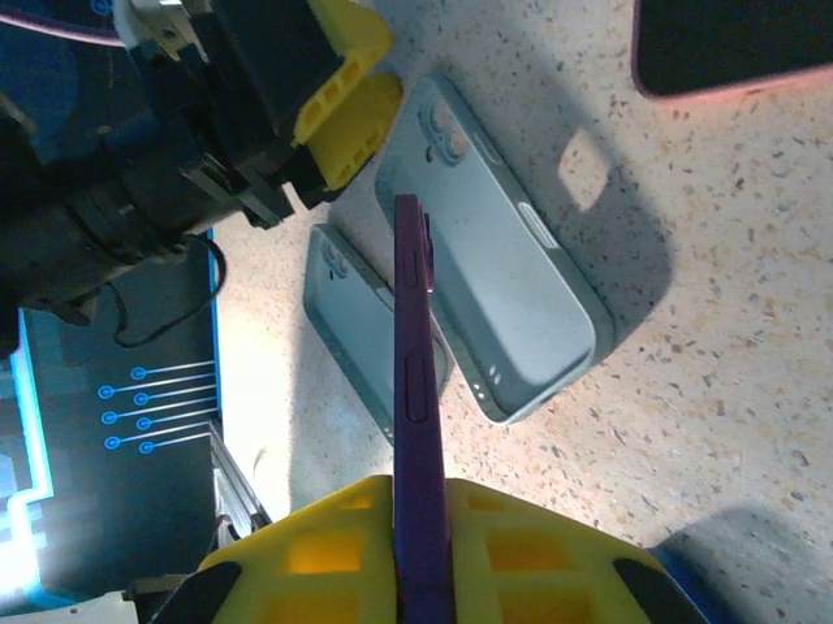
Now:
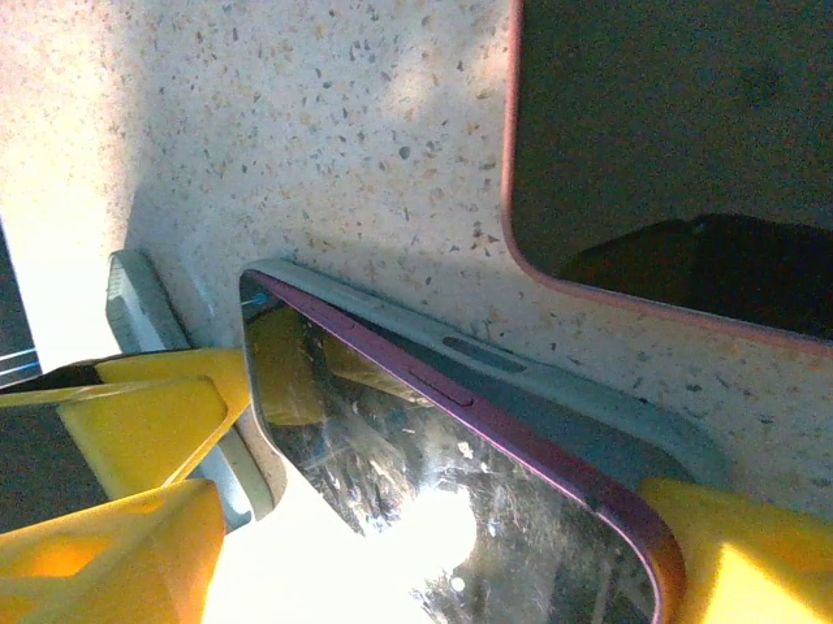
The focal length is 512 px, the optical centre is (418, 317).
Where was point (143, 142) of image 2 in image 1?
hidden
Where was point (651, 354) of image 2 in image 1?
[744, 141]
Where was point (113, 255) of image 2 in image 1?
[317, 224]
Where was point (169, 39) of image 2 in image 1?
hidden
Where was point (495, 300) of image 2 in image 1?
[626, 148]
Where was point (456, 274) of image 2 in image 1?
[596, 140]
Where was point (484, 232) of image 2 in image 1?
[618, 99]
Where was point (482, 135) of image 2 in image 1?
[616, 34]
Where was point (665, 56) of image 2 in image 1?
out of view
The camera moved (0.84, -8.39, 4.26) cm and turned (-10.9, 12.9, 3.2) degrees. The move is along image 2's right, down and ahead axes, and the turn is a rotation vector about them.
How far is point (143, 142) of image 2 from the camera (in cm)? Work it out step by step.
Match in image 1: hidden, so can't triangulate
Depth by eye ≈ 21.8 cm
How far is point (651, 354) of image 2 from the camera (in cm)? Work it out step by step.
Match in image 1: (744, 141)
Lens distortion: small
With the camera's turn undone = (744, 141) rotated by (10.9, -12.9, -3.2) degrees = (608, 35)
Disparity in y = 35 - 354 = -319 px
Pixels from centre = 35 - 317 = -282 px
Depth = (focal length × move down - pixels from centre × move ahead) / disparity = (512 × (-8.39) - (-282) × 4.26) / (-319) = (-4295.68 - (-1201.32)) / (-319) = -3094.36 / (-319) = 9.7 cm
